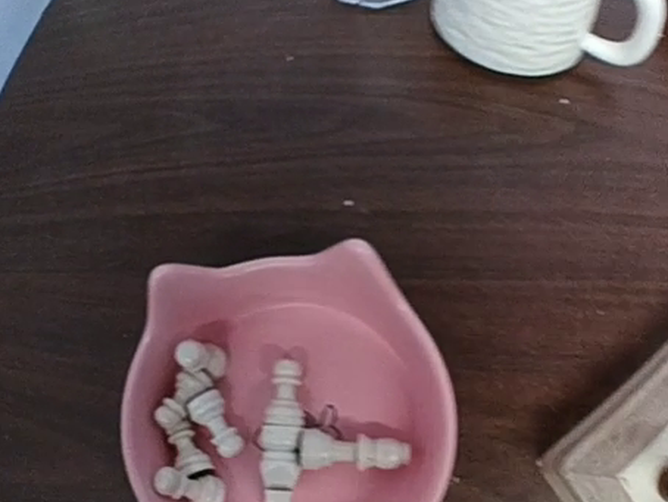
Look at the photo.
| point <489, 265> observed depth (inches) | 9.0 |
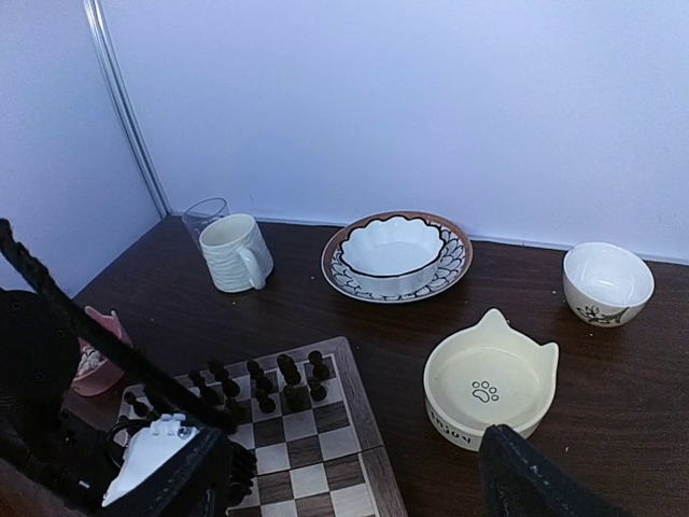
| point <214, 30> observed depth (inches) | 20.9 |
